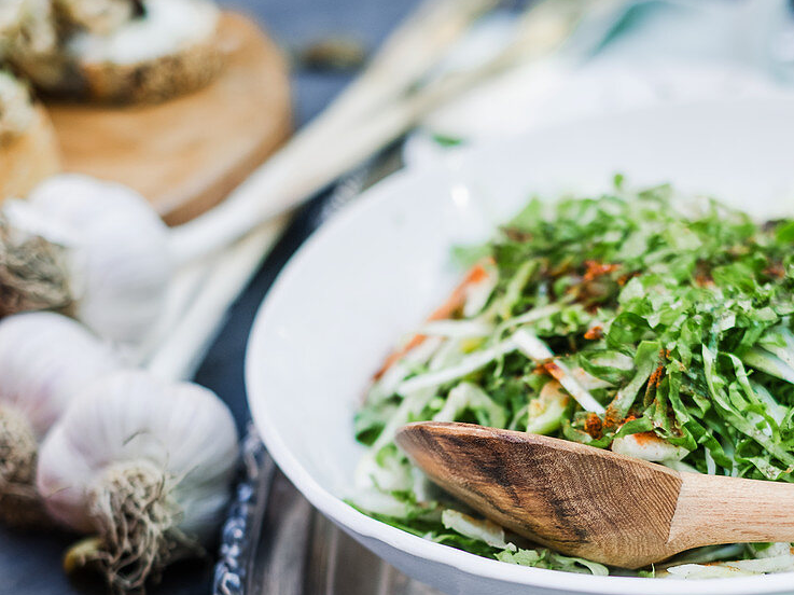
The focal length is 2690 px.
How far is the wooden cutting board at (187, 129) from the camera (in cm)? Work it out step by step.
Endpoints: (63, 169), (282, 53)
Physical span ≈ 8.7 cm
Apparent span = √((282 - 63)² + (169 - 53)²) = 248 px
Distance from the camera = focal length × physical span / apparent span = 2690 × 8.7 / 248 = 94.4 cm
